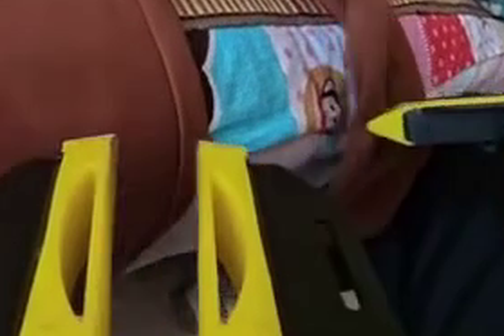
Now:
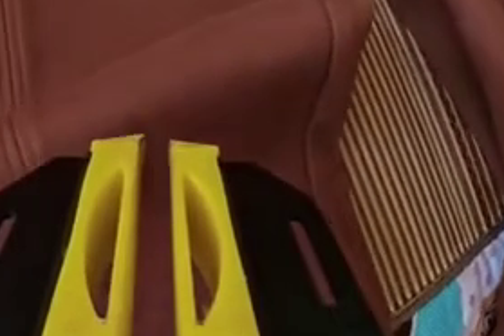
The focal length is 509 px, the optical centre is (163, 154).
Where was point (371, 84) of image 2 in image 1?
out of view
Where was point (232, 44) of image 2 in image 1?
out of view
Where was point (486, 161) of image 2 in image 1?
out of view
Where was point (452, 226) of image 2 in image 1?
out of view
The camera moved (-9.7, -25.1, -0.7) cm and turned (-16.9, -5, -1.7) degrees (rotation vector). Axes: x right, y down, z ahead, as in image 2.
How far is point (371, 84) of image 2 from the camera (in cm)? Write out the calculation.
In image 1: out of view, so can't triangulate
Estimated depth ~ 29.1 cm
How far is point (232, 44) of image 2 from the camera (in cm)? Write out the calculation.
In image 1: out of view, so can't triangulate
Estimated depth ~ 20.1 cm
